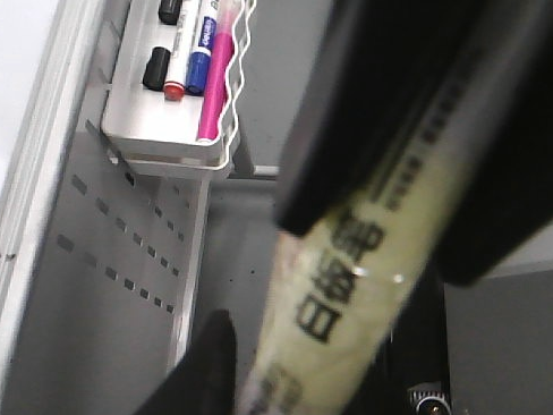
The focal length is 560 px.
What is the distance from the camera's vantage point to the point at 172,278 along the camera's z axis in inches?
24.53

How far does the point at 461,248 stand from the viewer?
0.079 m

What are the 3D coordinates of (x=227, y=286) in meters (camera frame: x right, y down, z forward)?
(-0.101, 0.160, 1.142)

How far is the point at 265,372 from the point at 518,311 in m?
0.786

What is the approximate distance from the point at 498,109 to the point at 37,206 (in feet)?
0.652

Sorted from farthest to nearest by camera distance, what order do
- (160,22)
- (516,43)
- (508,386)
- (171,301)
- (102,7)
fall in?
(508,386) > (171,301) > (160,22) > (102,7) > (516,43)

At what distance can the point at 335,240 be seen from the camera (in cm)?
7.9

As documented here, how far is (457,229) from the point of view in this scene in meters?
0.079

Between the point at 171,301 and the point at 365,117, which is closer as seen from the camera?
the point at 365,117

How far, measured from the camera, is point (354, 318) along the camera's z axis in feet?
0.268

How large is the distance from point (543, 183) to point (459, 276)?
1.8 cm

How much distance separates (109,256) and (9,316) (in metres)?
0.229

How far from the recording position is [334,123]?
68mm

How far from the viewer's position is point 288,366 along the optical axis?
0.088 m

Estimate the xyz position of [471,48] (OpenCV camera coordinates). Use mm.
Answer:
(23, -19, 65)

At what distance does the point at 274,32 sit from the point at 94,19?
1132 mm

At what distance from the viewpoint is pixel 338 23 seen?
67mm

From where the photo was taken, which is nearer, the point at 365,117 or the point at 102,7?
the point at 365,117

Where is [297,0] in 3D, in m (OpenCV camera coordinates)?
(0.051, -0.508, 1.366)

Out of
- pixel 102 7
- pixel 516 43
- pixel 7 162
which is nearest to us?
pixel 516 43

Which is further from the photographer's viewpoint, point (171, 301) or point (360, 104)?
point (171, 301)

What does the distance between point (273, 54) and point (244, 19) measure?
34.51 inches

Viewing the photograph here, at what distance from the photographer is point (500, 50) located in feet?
0.215
